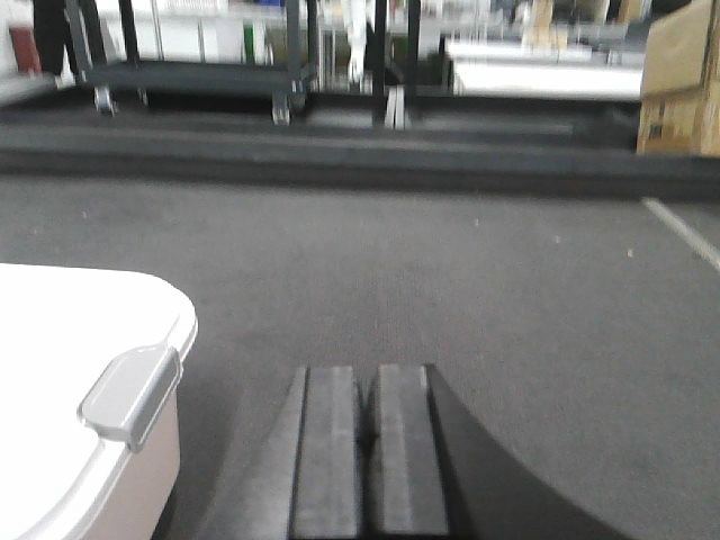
<question>quick q: the surface at (340, 249) under 100 centimetres from the cam? (yes/no)</question>
<answer>yes</answer>
<question>quick q: the surface at (591, 363) under 40 centimetres from the cam? (yes/no)</question>
<answer>no</answer>
<question>quick q: the cardboard box at pixel (681, 79) under 50 centimetres from the cam? (yes/no)</question>
<answer>no</answer>
